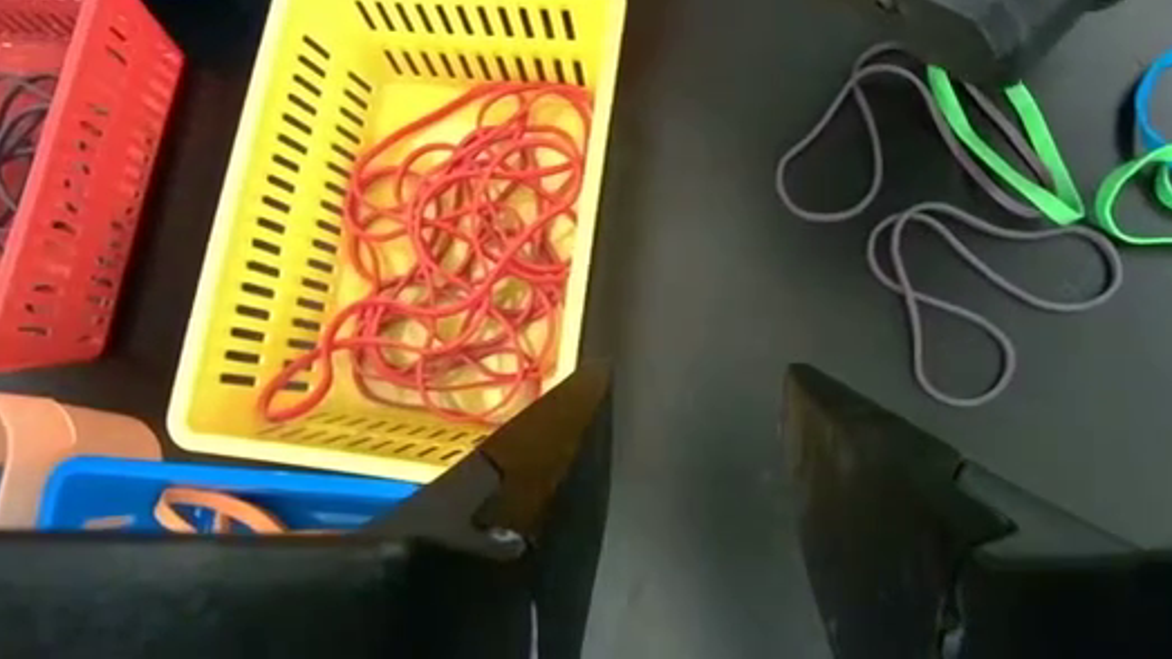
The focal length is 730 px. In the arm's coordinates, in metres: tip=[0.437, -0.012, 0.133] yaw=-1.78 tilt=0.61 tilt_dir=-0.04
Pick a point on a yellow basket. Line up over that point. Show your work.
Yellow basket: at (386, 34)
Going straight down, the gripper lands at: (717, 423)
Gap right in the image ≈ -0.110 m
Gap up in the image ≈ 0.134 m
Image right, in the arm's axes = (cos(yaw), sin(yaw)) = (cos(-1.78), sin(-1.78)) = (-0.208, -0.978)
Image up, in the arm's axes = (-sin(yaw), cos(yaw)) = (0.978, -0.208)
Move = gap right * image right + gap up * image up = -0.110 * (-0.208, -0.978) + 0.134 * (0.978, -0.208) = (0.154, 0.080) m
Target = tip + move = (0.437, -0.012) + (0.154, 0.080) = (0.591, 0.068) m
Distance to move = sqrt(0.154^2 + 0.080^2) = 0.174 m
Lined up before the move (within 0.02 m)? 0.174 >= 0.02, so no
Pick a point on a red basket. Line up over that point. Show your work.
Red basket: at (28, 7)
Going straight down, the gripper lands at: (717, 423)
Gap right in the image ≈ -0.259 m
Gap up in the image ≈ 0.159 m
Image right, in the arm's axes = (cos(yaw), sin(yaw)) = (cos(-1.78), sin(-1.78)) = (-0.208, -0.978)
Image up, in the arm's axes = (-sin(yaw), cos(yaw)) = (0.978, -0.208)
Move = gap right * image right + gap up * image up = -0.259 * (-0.208, -0.978) + 0.159 * (0.978, -0.208) = (0.209, 0.220) m
Target = tip + move = (0.437, -0.012) + (0.209, 0.220) = (0.646, 0.208) m
Distance to move = sqrt(0.209^2 + 0.220^2) = 0.303 m
Lined up before the move (within 0.02 m)? 0.303 >= 0.02, so no
